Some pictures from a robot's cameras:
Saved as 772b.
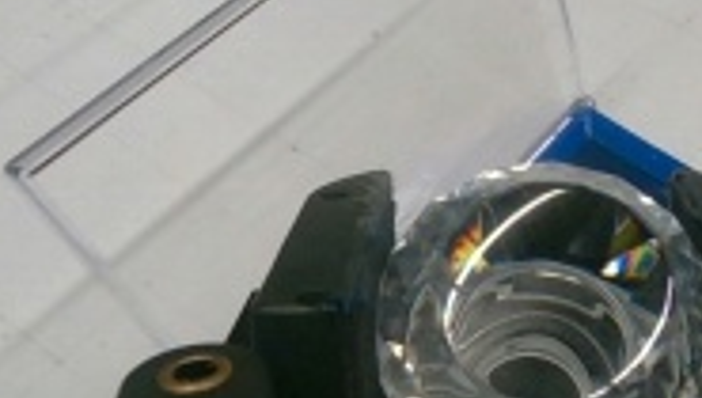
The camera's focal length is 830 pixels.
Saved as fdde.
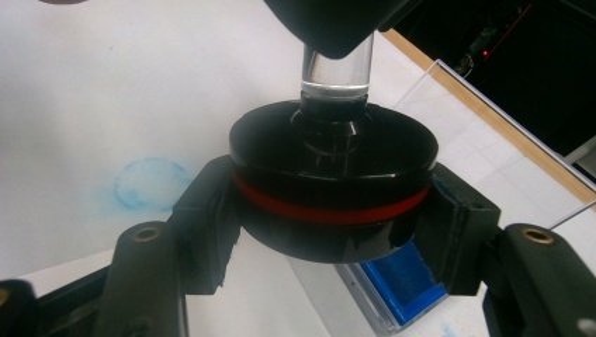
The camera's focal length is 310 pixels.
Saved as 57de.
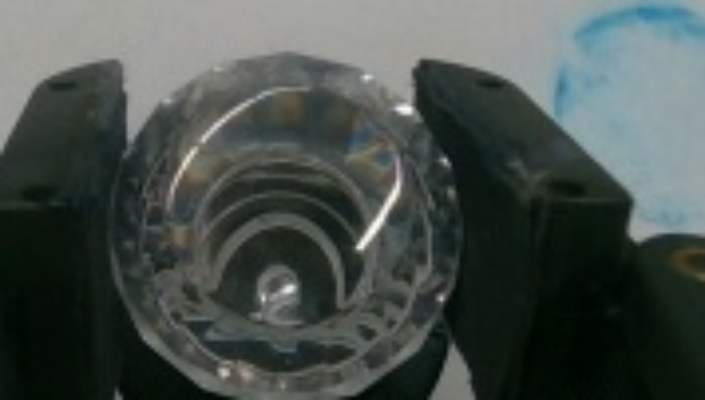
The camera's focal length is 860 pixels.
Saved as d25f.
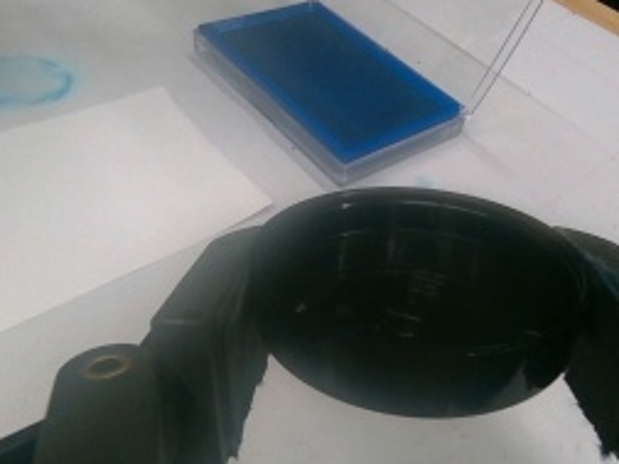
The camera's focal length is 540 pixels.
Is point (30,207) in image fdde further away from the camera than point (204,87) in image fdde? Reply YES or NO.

NO

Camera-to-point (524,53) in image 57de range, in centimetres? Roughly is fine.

19 cm

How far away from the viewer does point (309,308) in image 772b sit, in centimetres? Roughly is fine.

8 cm

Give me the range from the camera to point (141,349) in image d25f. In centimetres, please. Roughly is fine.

7 cm

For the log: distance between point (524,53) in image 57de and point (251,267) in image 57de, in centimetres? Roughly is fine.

11 cm

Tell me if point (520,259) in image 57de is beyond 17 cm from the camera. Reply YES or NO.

NO

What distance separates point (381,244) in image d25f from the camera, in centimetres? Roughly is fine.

9 cm

